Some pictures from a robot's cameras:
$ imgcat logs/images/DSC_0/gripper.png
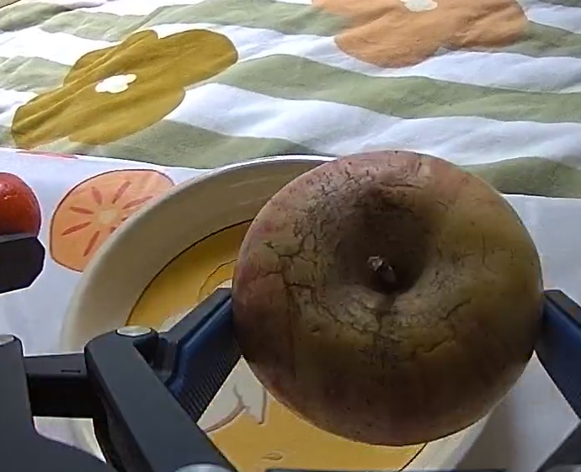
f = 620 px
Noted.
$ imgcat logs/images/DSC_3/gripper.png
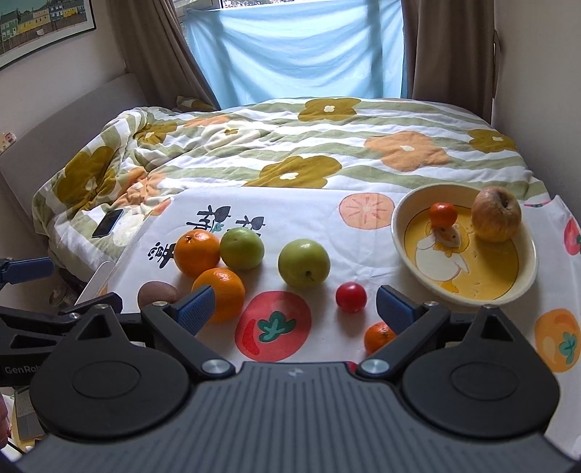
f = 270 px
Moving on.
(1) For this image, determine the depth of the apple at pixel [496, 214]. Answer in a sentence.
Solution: That's 24.6 centimeters.
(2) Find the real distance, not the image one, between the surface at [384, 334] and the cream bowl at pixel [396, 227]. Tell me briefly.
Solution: ~13.1 centimeters
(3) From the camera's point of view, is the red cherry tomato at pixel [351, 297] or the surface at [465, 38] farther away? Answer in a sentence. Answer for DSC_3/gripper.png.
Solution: The surface at [465, 38] is further.
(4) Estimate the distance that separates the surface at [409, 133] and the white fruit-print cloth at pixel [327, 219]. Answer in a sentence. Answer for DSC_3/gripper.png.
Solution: It's about 72.5 centimeters.
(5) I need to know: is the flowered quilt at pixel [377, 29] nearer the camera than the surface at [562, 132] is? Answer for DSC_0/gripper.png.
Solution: No.
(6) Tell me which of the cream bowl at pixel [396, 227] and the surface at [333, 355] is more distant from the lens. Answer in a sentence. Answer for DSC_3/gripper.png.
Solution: The cream bowl at pixel [396, 227] is deeper.
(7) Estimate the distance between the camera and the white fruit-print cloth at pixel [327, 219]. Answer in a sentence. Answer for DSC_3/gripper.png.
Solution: Its depth is about 36.7 centimeters.
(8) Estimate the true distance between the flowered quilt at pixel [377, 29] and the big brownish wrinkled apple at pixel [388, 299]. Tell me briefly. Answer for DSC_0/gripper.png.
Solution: About 69.8 centimeters.
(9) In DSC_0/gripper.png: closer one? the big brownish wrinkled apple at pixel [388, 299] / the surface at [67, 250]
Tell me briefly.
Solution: Closer: the big brownish wrinkled apple at pixel [388, 299]
